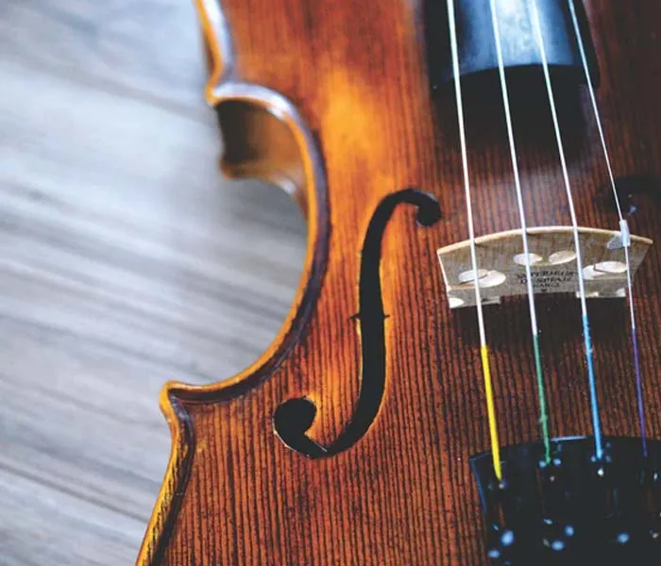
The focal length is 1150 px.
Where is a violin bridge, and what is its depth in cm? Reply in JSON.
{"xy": [543, 264], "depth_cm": 26.1}
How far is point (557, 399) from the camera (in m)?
0.257
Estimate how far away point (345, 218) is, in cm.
28.4
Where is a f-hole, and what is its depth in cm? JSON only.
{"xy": [369, 334], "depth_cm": 26.9}
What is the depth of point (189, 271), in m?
0.351
